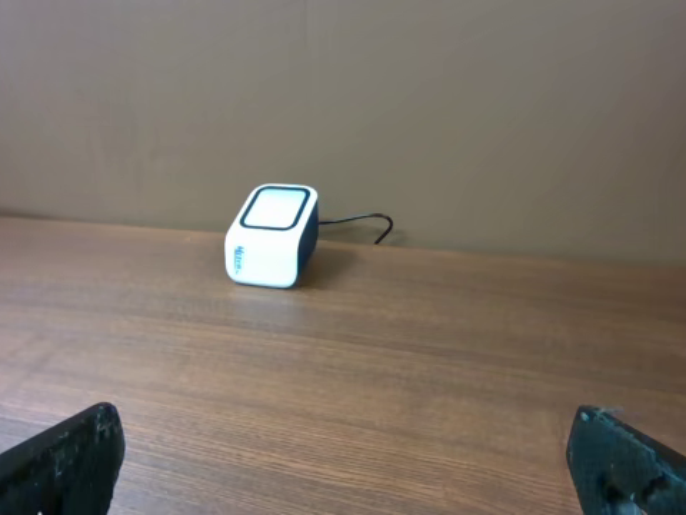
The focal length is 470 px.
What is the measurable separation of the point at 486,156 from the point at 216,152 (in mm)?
365

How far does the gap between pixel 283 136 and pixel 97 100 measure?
0.933ft

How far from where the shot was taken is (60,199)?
0.755 m

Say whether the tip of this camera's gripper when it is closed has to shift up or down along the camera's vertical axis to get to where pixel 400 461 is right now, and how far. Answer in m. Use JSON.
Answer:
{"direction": "down", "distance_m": 0.102}

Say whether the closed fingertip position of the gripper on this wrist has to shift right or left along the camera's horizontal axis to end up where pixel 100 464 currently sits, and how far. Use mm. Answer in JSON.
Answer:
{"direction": "left", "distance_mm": 46}

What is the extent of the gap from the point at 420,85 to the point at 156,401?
439 mm

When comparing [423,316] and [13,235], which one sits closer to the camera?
[423,316]

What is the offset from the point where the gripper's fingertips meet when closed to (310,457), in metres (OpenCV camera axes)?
(-0.022, 0.102, 0.221)

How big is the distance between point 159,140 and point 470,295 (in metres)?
0.482

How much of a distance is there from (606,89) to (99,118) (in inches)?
26.33

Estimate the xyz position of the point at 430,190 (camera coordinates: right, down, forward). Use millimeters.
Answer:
(114, -86, 601)

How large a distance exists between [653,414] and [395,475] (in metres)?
0.204

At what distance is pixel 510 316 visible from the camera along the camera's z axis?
46.8cm

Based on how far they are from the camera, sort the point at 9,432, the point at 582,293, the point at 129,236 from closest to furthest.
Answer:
the point at 9,432 < the point at 582,293 < the point at 129,236

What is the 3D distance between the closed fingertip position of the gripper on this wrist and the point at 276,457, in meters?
0.248

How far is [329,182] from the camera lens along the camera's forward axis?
0.630 m

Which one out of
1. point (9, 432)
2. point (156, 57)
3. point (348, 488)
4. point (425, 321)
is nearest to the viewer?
point (348, 488)

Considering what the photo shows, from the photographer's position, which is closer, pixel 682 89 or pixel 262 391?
pixel 262 391

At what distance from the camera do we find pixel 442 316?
471 mm

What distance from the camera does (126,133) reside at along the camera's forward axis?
67.5 centimetres

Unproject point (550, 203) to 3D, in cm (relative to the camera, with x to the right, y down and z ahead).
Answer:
(25.8, -6.6, 57.1)

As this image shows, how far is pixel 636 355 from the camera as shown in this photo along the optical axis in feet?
1.331

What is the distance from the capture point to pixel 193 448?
12.79 inches

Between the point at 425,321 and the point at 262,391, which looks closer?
the point at 262,391

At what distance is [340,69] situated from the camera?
0.565 metres

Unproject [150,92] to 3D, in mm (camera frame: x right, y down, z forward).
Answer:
(-266, -228, 639)

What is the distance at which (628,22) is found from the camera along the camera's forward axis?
47.3 cm
